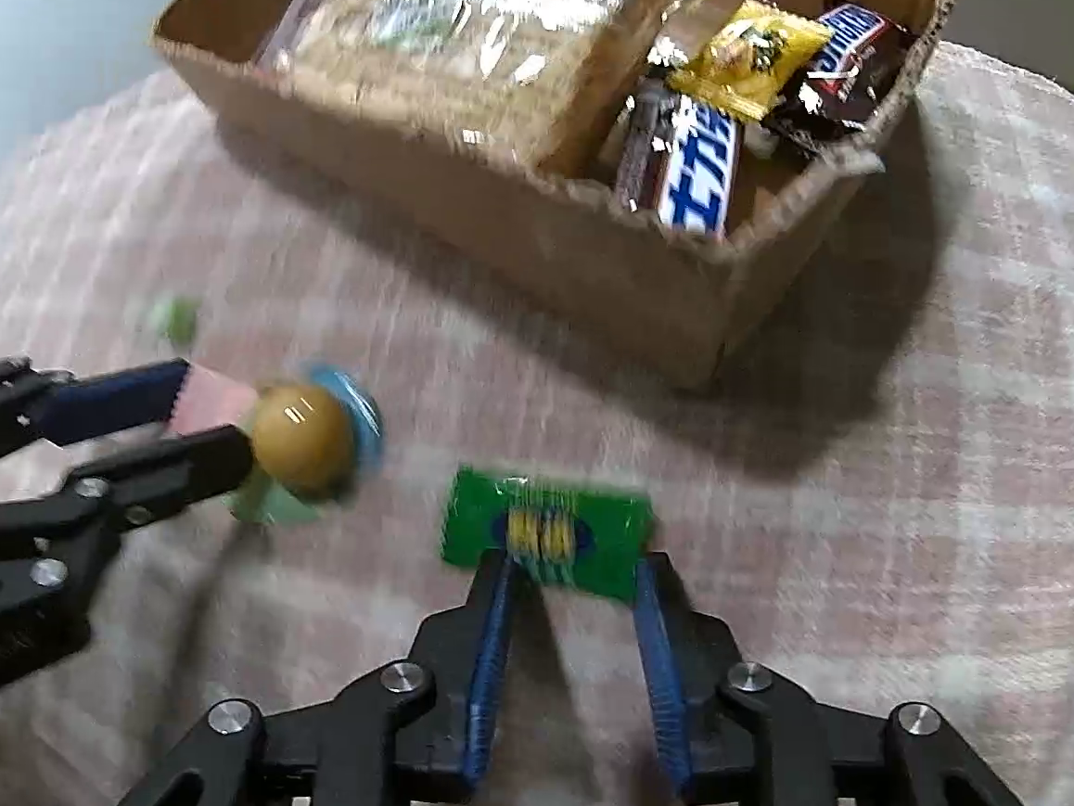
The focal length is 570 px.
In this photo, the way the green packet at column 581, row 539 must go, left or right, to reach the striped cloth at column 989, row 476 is right.
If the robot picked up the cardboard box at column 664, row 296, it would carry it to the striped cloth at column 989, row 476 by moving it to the right in the frame.
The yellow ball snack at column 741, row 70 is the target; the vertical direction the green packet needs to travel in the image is up.
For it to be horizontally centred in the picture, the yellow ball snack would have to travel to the left.
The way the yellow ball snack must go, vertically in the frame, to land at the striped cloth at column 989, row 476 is down.
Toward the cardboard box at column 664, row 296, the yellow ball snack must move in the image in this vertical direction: down.
